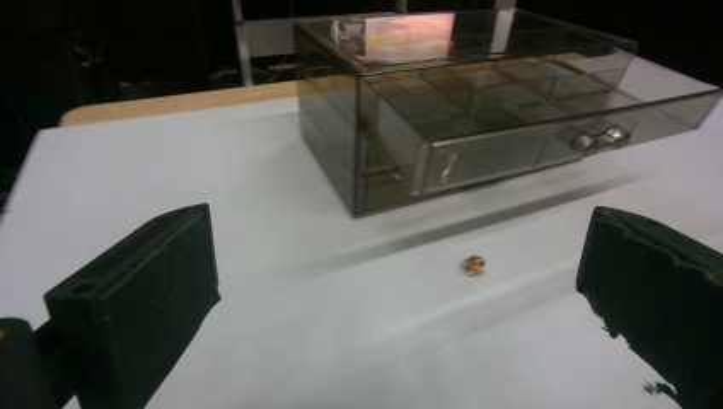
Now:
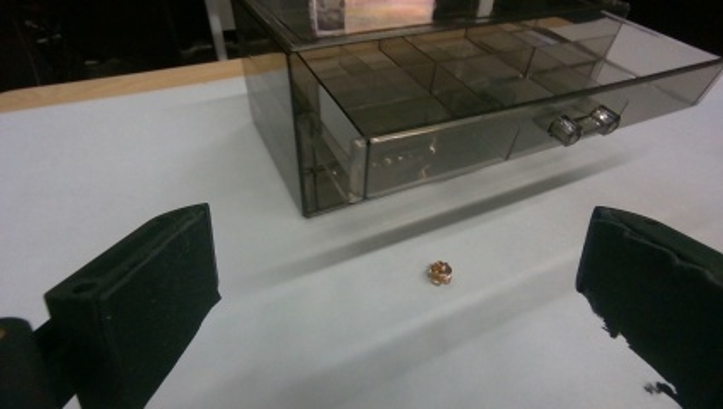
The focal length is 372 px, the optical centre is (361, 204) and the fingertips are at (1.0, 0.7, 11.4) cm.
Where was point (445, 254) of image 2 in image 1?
[478, 251]
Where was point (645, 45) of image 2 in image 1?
[652, 77]
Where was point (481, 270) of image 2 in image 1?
[511, 265]
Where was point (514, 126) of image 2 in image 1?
[540, 140]
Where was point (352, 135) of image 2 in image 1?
[415, 141]
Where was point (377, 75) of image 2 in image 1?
[417, 98]
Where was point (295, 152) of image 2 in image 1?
[352, 159]
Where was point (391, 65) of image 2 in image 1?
[430, 90]
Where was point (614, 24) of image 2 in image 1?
[624, 59]
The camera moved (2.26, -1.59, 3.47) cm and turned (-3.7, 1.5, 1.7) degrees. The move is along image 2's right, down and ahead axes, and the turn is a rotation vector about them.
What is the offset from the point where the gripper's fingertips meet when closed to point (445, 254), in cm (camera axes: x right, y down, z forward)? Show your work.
In image 1: (478, 251)
Lens distortion: small
Without the rotation = (478, 251) rotated by (3.7, -1.5, -1.7) degrees = (468, 223)
Parallax in y = 223 - 254 = -31 px
Pixels from centre = 223 - 204 = 19 px
Depth = (focal length * move down - pixels from centre * move ahead) / parallax = (372 * (-1.59) - 19 * 3.47) / (-31) = (-591.48 - 65.93) / (-31) = -657.41 / (-31) = 21.2 cm
Right of the camera = (x - centre x) * depth / focal length = (445 - 361) * 21.2 / 372 = 4.8 cm
Down from the camera = (y - centre y) * depth / focal length = (254 - 204) * 21.2 / 372 = 2.8 cm
Offset = (right, down, depth) - fingertips = (4.8, 2.8, 21.2) - (1.0, 0.7, 11.4) = (3.8, 2.1, 9.8) cm
Would closing now pinch that exact spot? no
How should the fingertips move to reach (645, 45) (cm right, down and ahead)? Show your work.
In image 1: (652, 77)
Lens distortion: small
Without the rotation = (652, 77) rotated by (3.7, -1.5, -1.7) degrees = (639, 44)
Parallax in x = 639 - 645 = -6 px, too small to triangulate
Depth: about 23.1 cm
Right of the camera: about 17.9 cm
Down from the camera: about -10.1 cm
Offset = (right, down, depth) - fingertips = (17.9, -10.1, 23.1) - (1.0, 0.7, 11.4) = (16.9, -10.8, 11.7) cm
Would closing now pinch that exact spot? no
